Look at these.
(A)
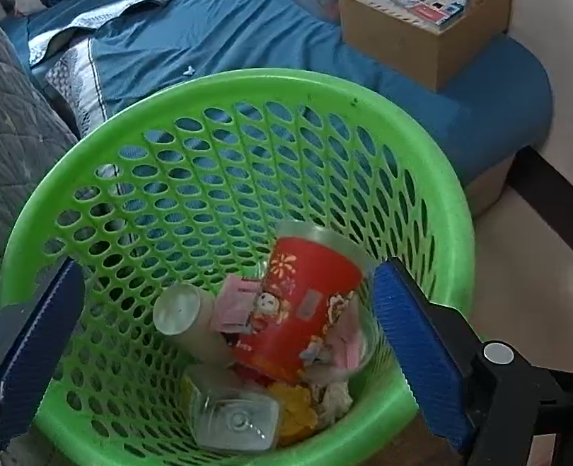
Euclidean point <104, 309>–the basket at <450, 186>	25.7 cm
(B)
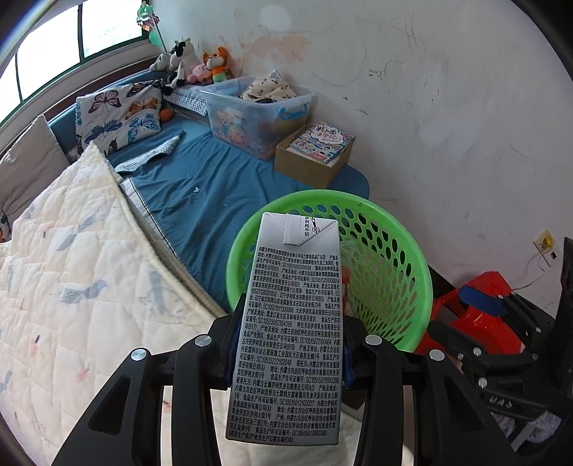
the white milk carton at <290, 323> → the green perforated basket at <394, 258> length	29.6 cm
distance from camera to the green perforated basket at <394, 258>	32.2 cm
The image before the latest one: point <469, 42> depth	61.3 cm
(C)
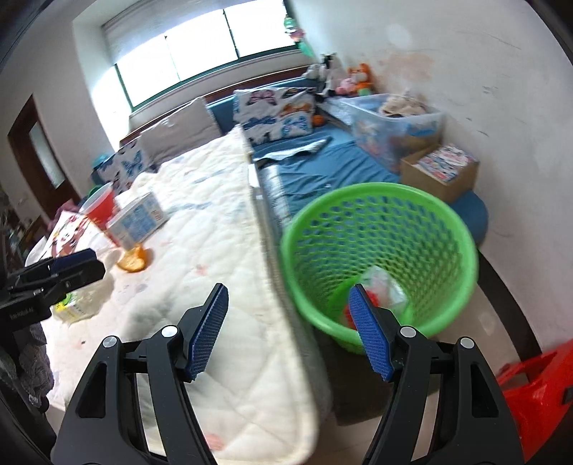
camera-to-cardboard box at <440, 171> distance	62.9 cm
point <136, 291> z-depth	25.6 cm
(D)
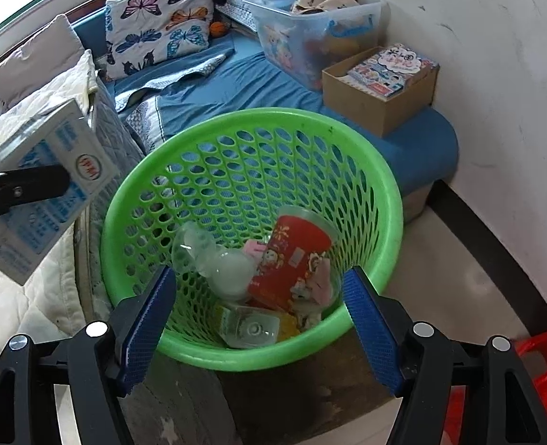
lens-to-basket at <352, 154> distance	27.6 cm
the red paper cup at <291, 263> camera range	33.1 cm
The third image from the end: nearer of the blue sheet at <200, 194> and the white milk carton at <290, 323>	the white milk carton
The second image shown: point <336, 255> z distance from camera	10.2 cm
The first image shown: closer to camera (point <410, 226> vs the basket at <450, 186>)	the basket at <450, 186>
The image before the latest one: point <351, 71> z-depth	109.6 cm
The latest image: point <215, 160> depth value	35.2 cm
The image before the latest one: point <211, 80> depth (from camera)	179.9 cm
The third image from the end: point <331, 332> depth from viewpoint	7.9 cm
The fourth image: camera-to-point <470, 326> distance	68.7 cm
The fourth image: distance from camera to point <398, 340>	7.4 cm
